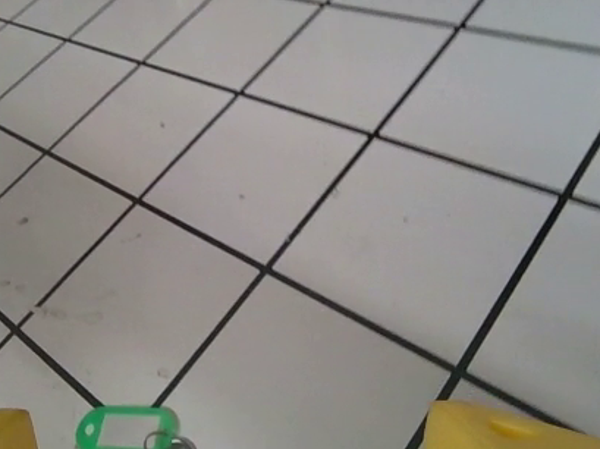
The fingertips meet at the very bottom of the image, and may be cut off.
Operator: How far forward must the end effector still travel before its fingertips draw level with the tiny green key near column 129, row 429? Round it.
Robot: 12 cm.
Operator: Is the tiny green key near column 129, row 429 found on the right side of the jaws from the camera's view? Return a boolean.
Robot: False
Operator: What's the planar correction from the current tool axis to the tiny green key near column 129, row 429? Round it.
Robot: 4 cm left and 12 cm down.
